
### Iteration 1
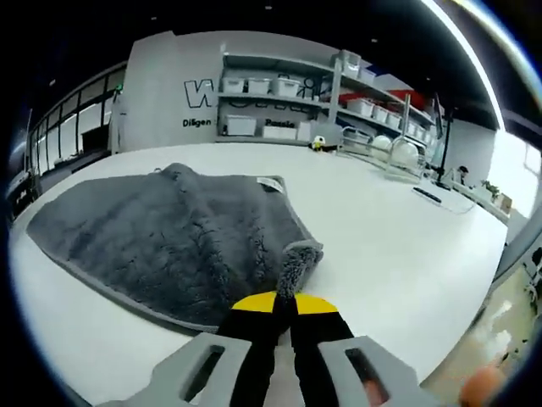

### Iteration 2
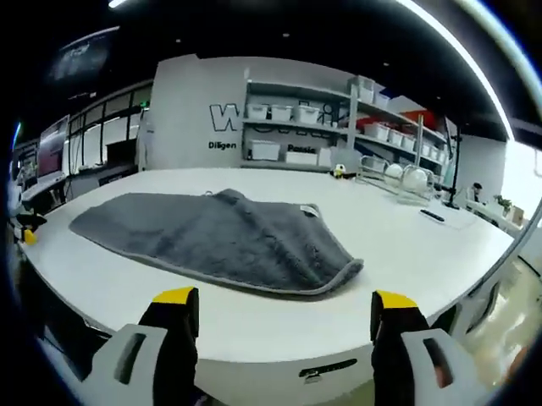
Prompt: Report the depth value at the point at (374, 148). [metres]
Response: 2.901 meters.

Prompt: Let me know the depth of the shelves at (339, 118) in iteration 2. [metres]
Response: 2.681 meters.

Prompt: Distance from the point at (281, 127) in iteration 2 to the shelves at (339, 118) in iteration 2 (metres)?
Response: 1.022 meters.

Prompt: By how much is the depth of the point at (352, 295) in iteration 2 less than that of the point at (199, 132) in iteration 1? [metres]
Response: 2.132 meters.

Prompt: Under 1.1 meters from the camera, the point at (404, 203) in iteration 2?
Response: Yes.

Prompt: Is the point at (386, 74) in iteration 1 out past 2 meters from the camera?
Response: Yes.

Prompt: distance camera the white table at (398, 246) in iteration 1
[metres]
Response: 0.201 meters.

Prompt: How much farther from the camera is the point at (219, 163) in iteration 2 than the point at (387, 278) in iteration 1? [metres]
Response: 2.566 meters.

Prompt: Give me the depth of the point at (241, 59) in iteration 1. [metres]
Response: 1.650 meters.

